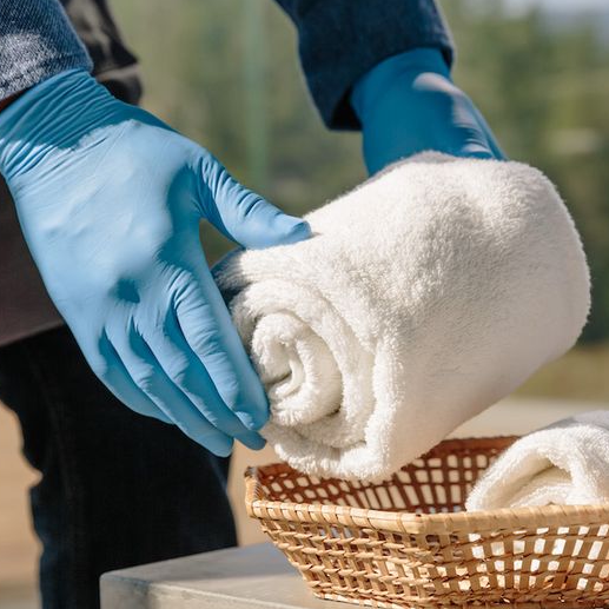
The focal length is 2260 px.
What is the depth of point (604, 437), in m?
1.047
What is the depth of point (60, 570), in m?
1.320
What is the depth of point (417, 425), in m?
1.052
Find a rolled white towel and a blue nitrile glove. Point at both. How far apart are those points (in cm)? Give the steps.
Rolled white towel: pixel (406, 309), depth ~ 103.9 cm
Blue nitrile glove: pixel (136, 251), depth ~ 108.7 cm
Gap across the image ~ 12.9 cm
Depth gap = 108.7 - 103.9 = 4.8 cm
Total distance = sqrt(gap across the image**2 + depth gap**2) = sqrt(12.9**2 + 4.8**2) = 13.8 cm
